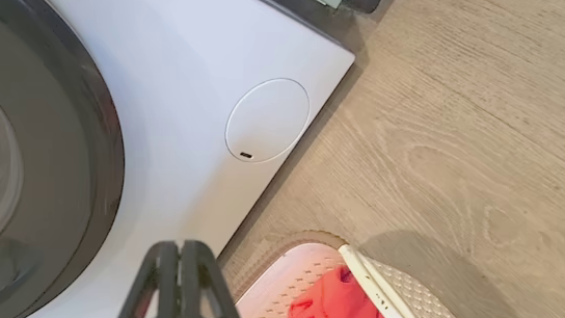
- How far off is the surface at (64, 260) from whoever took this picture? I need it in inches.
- The surface at (64, 260) sits about 21.5 in away.
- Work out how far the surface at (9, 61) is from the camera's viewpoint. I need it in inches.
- 15.8 in.
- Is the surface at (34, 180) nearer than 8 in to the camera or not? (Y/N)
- N
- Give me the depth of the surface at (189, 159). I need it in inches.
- The camera is 23.5 in from the surface at (189, 159).
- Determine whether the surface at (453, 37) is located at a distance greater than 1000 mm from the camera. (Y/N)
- N
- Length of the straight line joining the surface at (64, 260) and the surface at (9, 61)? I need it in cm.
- About 24.8 cm apart.
